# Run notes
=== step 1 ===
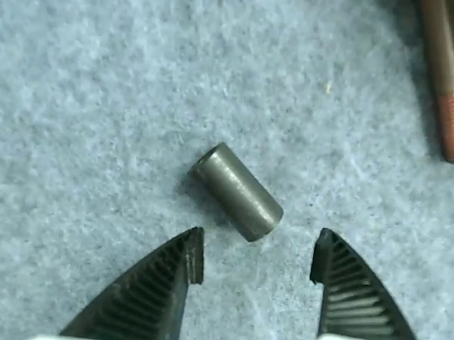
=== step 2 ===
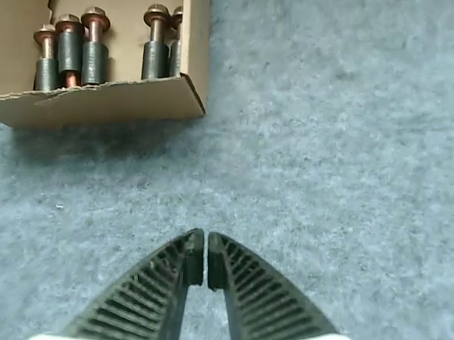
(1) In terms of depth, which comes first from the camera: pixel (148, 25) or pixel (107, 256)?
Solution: pixel (107, 256)
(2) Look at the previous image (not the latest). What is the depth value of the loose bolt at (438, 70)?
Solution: 12.3 cm
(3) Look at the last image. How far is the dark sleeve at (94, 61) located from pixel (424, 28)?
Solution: 22.5 cm
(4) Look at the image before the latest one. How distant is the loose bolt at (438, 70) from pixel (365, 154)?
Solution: 3.8 cm
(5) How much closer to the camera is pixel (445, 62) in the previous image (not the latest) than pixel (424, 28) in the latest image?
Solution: 11.0 cm
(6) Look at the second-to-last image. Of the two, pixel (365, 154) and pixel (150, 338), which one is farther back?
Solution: pixel (365, 154)
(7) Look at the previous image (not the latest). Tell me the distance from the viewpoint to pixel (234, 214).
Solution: 12.6 cm
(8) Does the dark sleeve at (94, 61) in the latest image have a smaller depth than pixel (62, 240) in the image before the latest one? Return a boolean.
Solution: false
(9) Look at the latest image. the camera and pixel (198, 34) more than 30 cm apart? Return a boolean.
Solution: false
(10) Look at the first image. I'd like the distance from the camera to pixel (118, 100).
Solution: 12.8 cm
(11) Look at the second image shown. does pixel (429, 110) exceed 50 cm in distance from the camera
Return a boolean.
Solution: false
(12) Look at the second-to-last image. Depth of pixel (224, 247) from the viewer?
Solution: 14.0 cm
